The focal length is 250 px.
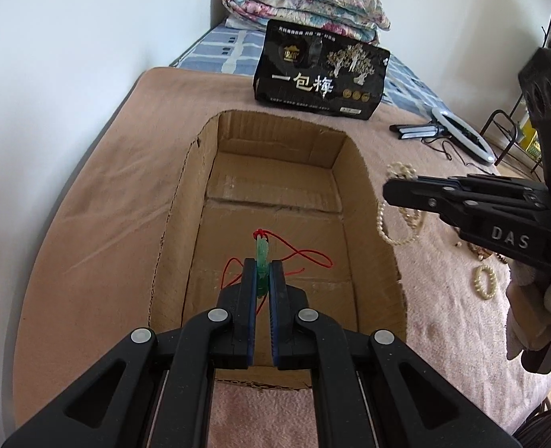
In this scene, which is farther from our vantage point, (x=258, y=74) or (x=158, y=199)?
(x=258, y=74)

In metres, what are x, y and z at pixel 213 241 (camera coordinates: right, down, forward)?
(-0.058, 0.017, 0.231)

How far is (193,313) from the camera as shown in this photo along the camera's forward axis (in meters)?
0.186

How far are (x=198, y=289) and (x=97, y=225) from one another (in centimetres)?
13.2

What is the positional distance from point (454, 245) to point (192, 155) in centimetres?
36.9

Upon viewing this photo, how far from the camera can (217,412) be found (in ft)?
0.497

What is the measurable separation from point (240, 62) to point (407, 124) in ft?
1.458

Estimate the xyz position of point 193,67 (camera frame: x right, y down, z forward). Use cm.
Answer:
(-19.7, -38.1, 49.0)

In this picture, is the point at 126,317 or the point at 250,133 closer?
the point at 126,317

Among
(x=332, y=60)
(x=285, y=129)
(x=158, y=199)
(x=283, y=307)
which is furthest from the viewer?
(x=332, y=60)

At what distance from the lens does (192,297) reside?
19.5 cm

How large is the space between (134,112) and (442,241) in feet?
1.691

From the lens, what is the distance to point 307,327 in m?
0.073

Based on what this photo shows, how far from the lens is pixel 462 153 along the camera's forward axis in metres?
0.483

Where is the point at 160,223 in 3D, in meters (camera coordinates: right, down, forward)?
(-0.116, 0.000, 0.230)

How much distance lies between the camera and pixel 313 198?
0.284m

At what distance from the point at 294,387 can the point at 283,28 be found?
43.3 centimetres

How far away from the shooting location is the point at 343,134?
10.97 inches

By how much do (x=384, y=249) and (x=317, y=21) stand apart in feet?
3.450

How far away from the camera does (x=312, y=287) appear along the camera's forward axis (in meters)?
0.222

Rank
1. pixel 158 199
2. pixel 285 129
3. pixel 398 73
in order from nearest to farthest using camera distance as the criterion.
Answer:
1. pixel 158 199
2. pixel 285 129
3. pixel 398 73

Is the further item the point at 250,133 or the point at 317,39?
the point at 317,39

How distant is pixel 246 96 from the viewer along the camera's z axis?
1.309 ft
